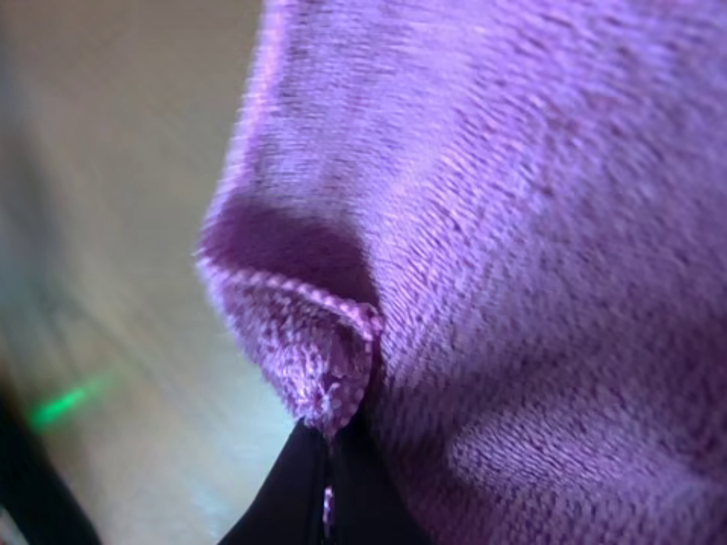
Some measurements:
Figure out whether the spot at pixel (138, 345) or the spot at pixel (662, 238) is nearer the camera. Format: JSON
=> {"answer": "spot at pixel (662, 238)"}
Between the spot at pixel (26, 53) and the spot at pixel (138, 345), what's the distance (mm)? Format: JSON
=> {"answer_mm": 102}
Distance of the spot at pixel (26, 53) from the lens (mm)? Format: JSON
=> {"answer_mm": 147}
Please determine whether the spot at pixel (605, 111) is closer to the camera than the spot at pixel (353, 100). Format: JSON
=> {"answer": true}
Could you estimate how far the spot at pixel (258, 394) is from the camera (mm)? Format: JSON
=> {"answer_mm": 138}
Looking at this photo, what's the depth of the spot at pixel (479, 79) (mm)? Format: JSON
=> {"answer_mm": 74}
Based on this photo, what's the distance between the spot at pixel (662, 238) and the spot at pixel (479, 79) (mm)? Format: JSON
=> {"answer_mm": 33}
